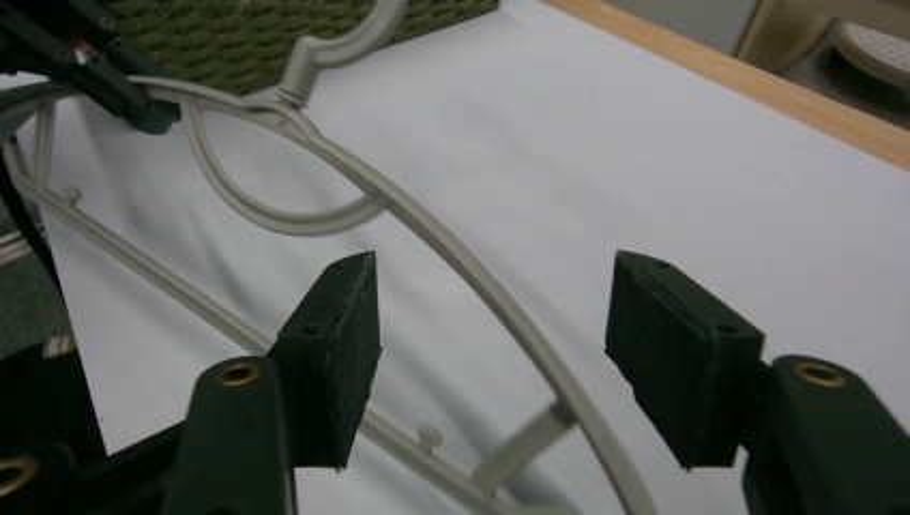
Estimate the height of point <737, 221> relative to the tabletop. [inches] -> It's 0.0 inches up.
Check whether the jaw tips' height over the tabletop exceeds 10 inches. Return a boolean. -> False.
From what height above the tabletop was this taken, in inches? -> It's 8.5 inches up.
